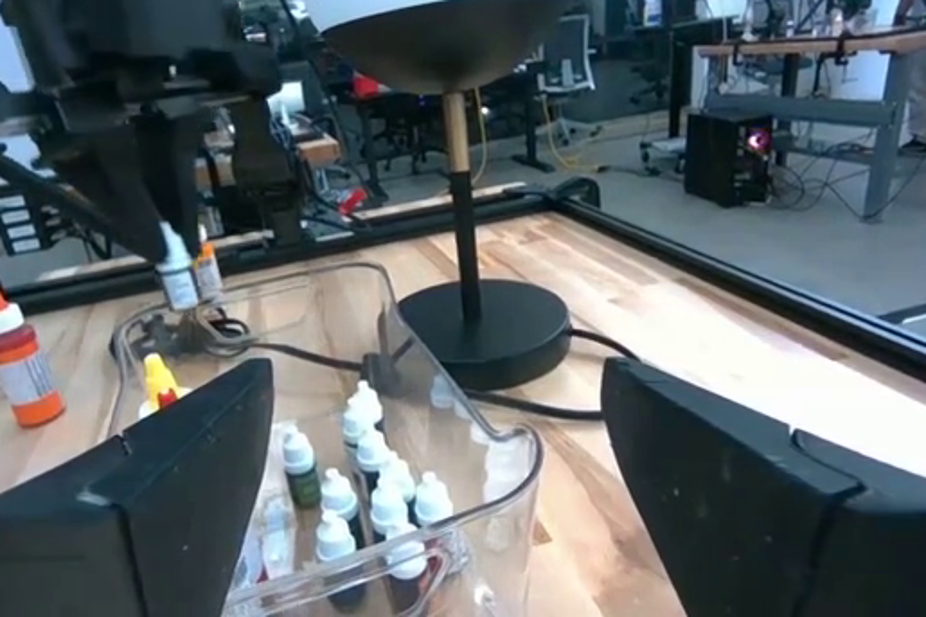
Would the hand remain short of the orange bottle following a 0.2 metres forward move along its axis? yes
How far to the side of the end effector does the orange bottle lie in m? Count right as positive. -0.303
